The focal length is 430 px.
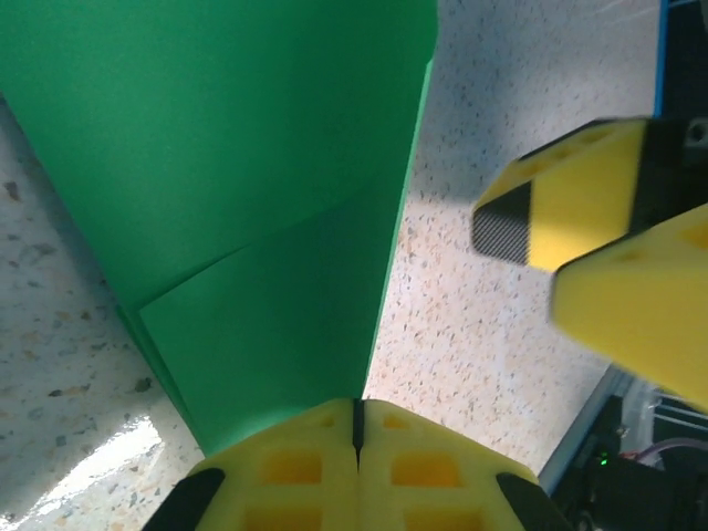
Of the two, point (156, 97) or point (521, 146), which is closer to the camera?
point (156, 97)

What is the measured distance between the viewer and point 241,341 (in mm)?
100

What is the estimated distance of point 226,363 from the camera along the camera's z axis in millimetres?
100

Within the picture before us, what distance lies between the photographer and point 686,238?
82mm

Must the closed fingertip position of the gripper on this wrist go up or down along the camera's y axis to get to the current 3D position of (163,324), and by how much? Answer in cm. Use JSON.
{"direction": "up", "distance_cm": 2.1}

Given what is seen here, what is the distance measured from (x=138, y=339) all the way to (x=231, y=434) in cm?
3.2

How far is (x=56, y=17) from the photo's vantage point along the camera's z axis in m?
0.077

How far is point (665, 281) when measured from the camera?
3.08 inches

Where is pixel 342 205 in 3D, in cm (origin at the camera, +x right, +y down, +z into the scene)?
(-0.3, -1.3, 9.6)

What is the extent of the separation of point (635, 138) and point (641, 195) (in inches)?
0.72

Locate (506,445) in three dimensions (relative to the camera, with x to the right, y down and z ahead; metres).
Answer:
(0.091, 0.107, 0.255)

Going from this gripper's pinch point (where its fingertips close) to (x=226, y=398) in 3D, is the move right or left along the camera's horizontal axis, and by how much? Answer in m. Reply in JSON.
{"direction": "left", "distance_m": 0.032}

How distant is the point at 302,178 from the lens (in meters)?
0.098

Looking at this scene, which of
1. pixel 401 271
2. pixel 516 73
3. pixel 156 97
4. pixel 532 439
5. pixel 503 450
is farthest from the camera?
pixel 532 439

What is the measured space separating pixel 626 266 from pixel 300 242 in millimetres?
68

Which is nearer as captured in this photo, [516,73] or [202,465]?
[202,465]

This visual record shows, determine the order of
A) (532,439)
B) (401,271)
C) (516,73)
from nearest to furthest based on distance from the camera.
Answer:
(401,271) < (516,73) < (532,439)

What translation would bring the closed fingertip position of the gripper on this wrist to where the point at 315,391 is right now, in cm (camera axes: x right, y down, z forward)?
(-1.0, -0.4, 1.0)

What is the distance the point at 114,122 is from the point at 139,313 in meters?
0.040

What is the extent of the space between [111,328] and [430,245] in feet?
0.400

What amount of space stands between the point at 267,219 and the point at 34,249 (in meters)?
0.046

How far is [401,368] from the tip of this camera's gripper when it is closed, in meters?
0.080

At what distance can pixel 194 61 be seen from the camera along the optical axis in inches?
3.58

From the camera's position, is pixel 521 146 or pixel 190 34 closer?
pixel 190 34

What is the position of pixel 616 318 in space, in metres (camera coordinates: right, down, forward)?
(0.053, 0.011, 0.085)

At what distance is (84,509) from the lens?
93mm

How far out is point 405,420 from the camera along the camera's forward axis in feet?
0.258
